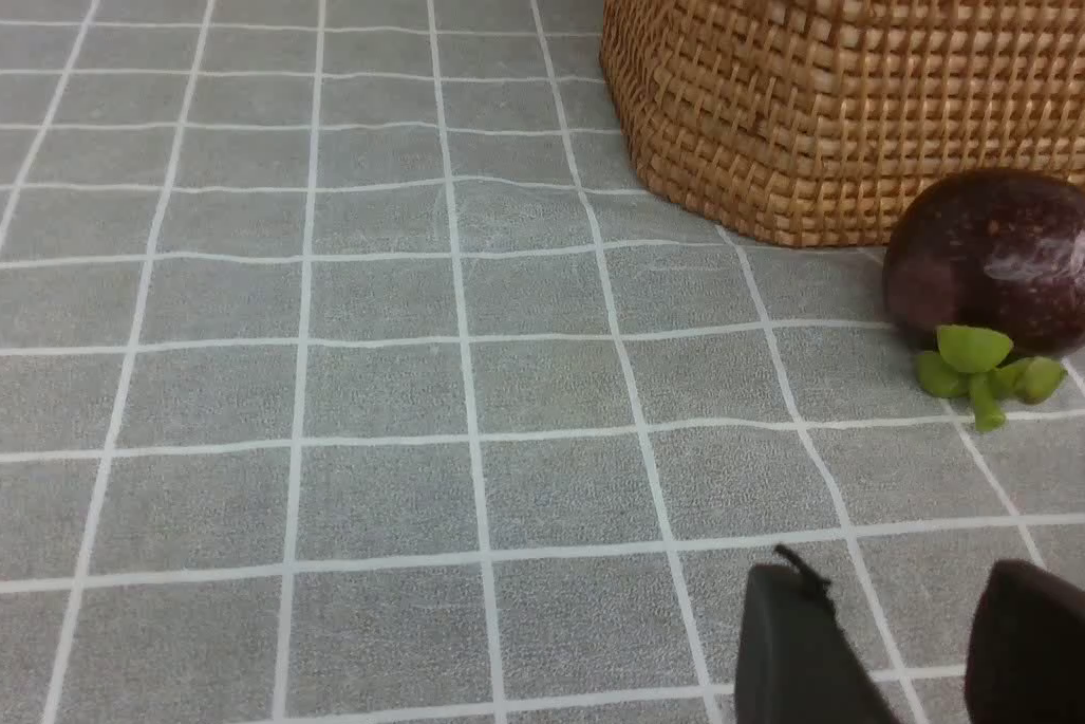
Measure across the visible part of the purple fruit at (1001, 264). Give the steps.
Actual span: about 4.6 cm
Endpoints: (994, 329), (1013, 169)
Span in the image = sqrt((1013 - 994)^2 + (329 - 169)^2) = 161 px
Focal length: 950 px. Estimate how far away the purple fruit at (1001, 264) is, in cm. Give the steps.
Distance = focal length * actual span / span in the image = 950 * 4.6 / 161 = 27.1 cm
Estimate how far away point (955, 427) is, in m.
0.279
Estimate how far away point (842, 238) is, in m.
0.328
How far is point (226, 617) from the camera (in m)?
0.215
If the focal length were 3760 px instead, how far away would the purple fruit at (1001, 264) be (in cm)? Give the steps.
Distance = focal length * actual span / span in the image = 3760 * 4.6 / 161 = 107.4 cm
